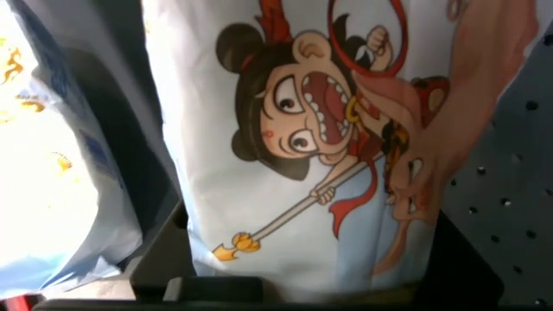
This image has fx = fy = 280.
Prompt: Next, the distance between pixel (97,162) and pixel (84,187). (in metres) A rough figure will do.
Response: 0.02 metres

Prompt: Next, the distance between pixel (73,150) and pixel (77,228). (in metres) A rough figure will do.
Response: 0.04 metres

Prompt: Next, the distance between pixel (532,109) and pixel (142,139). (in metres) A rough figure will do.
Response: 0.29 metres

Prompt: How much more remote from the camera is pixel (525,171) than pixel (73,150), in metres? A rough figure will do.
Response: 0.03 metres

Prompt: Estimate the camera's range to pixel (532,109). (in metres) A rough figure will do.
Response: 0.16 metres

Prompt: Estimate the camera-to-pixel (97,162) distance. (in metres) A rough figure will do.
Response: 0.15 metres

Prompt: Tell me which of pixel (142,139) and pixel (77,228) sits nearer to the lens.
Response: Pixel (77,228)

